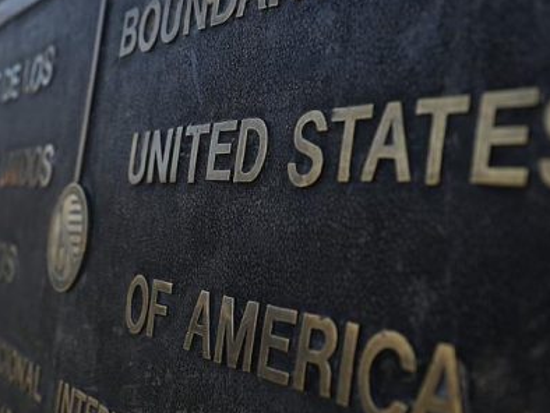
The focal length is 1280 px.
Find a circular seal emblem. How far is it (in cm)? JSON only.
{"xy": [67, 237], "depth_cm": 116.2}
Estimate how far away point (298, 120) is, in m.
0.943
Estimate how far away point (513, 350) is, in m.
0.821
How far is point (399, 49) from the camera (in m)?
0.893
